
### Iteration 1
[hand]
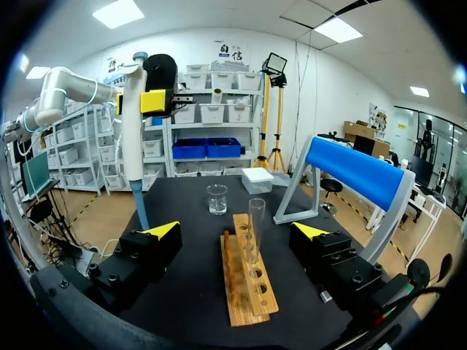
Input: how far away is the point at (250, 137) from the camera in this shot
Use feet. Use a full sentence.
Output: The camera sees the point at (250, 137) at a depth of 8.0 feet.
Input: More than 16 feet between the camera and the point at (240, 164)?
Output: No.
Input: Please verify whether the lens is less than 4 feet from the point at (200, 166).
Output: No.
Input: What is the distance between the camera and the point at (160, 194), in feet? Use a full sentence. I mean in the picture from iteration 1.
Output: From the lens, the point at (160, 194) is about 1.9 feet away.

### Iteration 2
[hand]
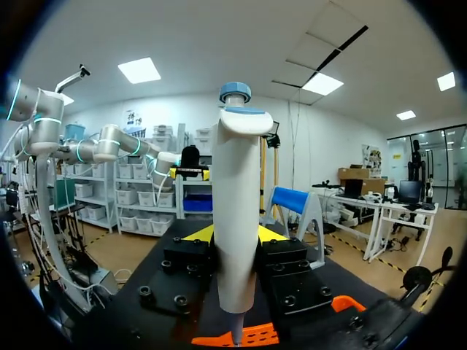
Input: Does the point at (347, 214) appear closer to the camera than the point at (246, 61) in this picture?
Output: No.
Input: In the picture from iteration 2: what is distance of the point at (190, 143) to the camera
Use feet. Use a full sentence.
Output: The point at (190, 143) has a depth from the camera of 8.6 feet.
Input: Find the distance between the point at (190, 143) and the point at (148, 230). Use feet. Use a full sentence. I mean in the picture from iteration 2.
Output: The 3D distance between the point at (190, 143) and the point at (148, 230) comes to 5.3 feet.
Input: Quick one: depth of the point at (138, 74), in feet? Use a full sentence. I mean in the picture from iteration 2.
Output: As far as I can tell, the point at (138, 74) is 5.7 feet from the camera.
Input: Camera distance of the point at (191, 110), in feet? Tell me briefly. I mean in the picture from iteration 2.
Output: The point at (191, 110) sits 8.7 feet from the camera.
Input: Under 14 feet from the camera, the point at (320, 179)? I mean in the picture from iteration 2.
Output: Yes.
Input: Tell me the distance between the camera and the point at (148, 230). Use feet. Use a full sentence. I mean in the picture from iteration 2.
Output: The distance between the lens and the point at (148, 230) is 6.5 feet.
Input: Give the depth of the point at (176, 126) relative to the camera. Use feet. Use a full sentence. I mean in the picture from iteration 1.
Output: The point at (176, 126) has a depth from the camera of 5.6 feet.
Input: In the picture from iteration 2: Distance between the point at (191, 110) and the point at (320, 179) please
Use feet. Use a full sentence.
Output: The vector from the point at (191, 110) to the point at (320, 179) has a length of 9.8 feet.
